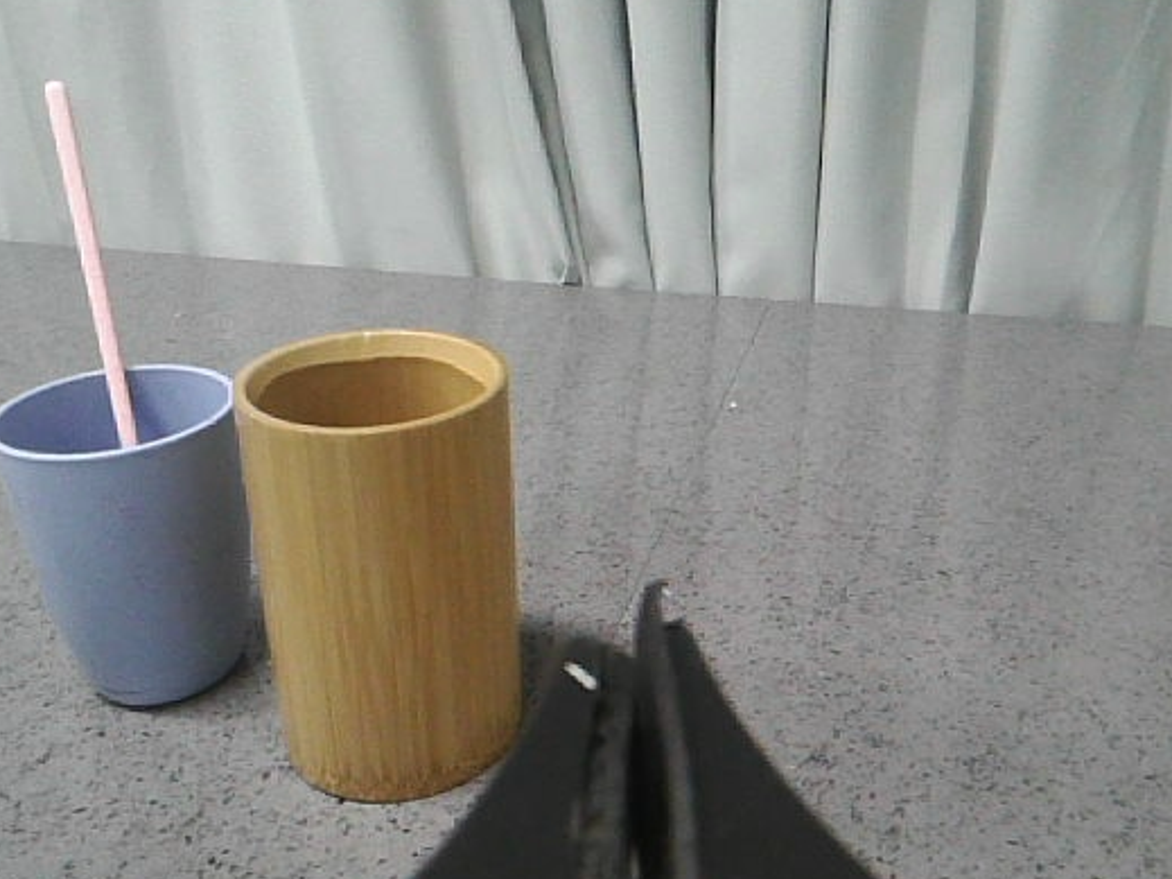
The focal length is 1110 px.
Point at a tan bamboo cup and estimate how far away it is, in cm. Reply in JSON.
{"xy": [371, 430], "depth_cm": 30.6}
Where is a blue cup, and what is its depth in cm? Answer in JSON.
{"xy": [134, 532], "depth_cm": 36.0}
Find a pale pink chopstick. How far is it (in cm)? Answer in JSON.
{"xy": [59, 111], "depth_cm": 40.6}
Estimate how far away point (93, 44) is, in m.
0.89
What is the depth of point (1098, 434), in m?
0.60
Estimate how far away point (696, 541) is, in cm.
49.9
